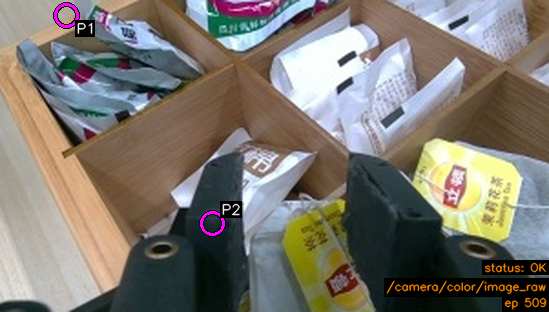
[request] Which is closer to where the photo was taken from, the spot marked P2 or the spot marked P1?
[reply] spot marked P2
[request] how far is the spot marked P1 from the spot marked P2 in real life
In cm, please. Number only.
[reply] 31.9
